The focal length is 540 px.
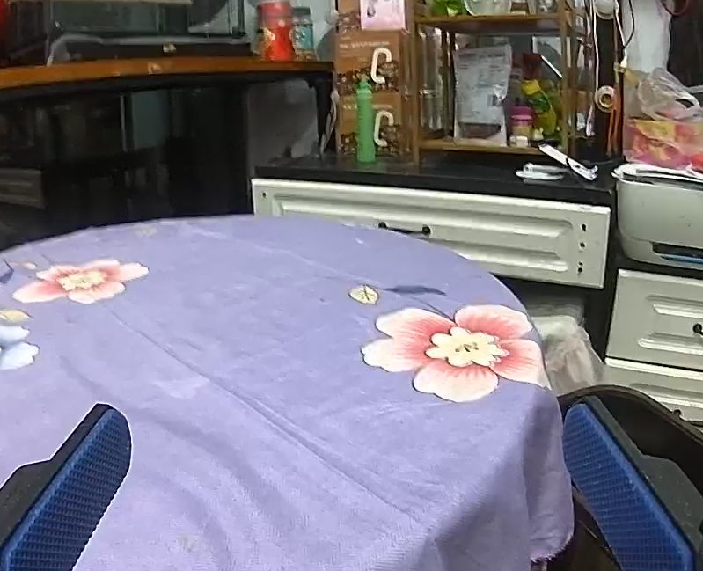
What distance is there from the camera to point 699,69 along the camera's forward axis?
950mm

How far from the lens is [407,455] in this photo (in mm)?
306

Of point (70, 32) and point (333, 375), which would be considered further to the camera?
point (70, 32)

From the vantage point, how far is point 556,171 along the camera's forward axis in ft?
3.27

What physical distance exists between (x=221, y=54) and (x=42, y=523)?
53.04 inches

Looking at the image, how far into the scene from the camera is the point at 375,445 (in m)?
0.32

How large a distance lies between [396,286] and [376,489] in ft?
1.01

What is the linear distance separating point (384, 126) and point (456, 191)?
387 millimetres

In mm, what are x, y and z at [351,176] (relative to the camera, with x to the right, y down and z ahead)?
(0, -231, 1131)

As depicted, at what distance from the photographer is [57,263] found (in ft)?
2.21

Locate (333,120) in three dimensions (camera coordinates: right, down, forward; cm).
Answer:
(-5.1, -46.1, 146.0)

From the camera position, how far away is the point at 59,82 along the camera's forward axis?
2.580 ft

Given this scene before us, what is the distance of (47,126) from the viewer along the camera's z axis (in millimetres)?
2049

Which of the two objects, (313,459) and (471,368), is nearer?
(313,459)

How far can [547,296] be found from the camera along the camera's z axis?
1.01 metres

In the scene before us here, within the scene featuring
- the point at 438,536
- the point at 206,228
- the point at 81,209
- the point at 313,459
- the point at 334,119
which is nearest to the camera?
the point at 438,536

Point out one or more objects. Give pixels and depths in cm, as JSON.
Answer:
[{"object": "table", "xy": [203, 391], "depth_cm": 37.6}]

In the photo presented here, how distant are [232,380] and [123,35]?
0.91m
